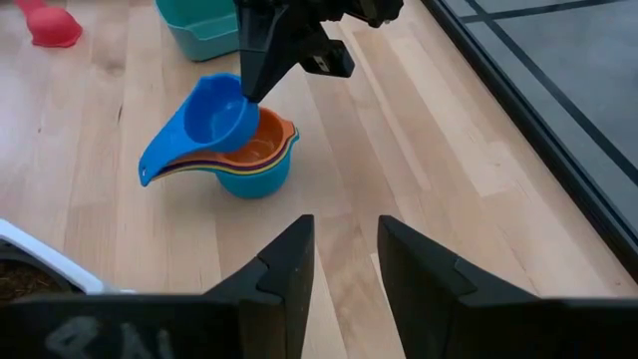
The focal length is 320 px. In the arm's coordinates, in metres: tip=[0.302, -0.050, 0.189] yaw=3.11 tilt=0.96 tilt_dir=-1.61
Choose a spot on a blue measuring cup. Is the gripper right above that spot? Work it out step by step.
Blue measuring cup: at (221, 118)
Where the gripper would land: (324, 331)
Offset right in the image ~ -0.095 m
Offset up in the image ~ 0.162 m
Image right, in the arm's axes = (cos(yaw), sin(yaw)) = (cos(3.11), sin(3.11)) = (-1.000, 0.032)
Image up, in the arm's axes = (-sin(yaw), cos(yaw)) = (-0.032, -1.000)
Move = offset right * image right + offset up * image up = -0.095 * (-1.000, 0.032) + 0.162 * (-0.032, -1.000) = (0.090, -0.165) m
Goal = tip + move = (0.302, -0.050) + (0.090, -0.165) = (0.392, -0.215) m
Distance to move = sqrt(0.090**2 + (-0.165)**2) = 0.188 m
Lined up (within 0.02 m)? 0.188 >= 0.02, so no
